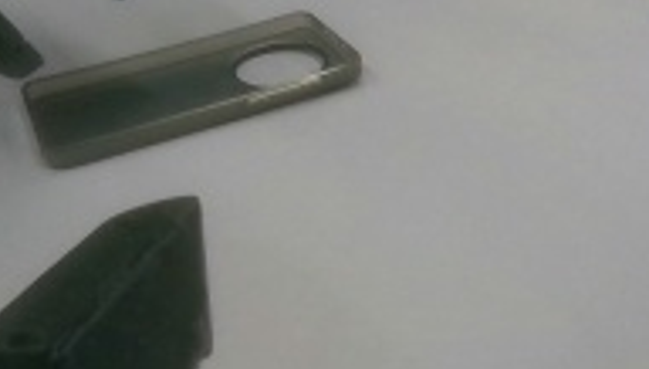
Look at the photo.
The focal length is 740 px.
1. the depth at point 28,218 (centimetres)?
Approximately 32.4 cm
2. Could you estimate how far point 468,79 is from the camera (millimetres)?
Approximately 397 mm
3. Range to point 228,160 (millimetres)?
Approximately 349 mm
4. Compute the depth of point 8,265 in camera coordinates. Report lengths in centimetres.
Approximately 30.1 cm
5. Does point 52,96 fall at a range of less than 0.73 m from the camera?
Yes
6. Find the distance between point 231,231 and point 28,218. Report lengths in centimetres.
Approximately 8.7 cm
